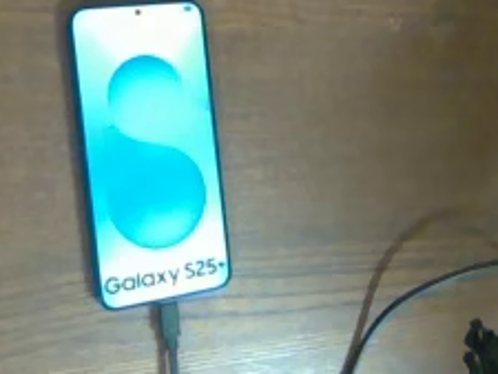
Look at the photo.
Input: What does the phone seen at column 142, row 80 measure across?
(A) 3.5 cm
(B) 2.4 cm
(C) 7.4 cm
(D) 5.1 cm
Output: (C) 7.4 cm
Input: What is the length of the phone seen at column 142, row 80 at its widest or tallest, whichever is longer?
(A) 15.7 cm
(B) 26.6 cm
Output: (A) 15.7 cm
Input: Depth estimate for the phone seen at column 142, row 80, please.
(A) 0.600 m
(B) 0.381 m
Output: (B) 0.381 m
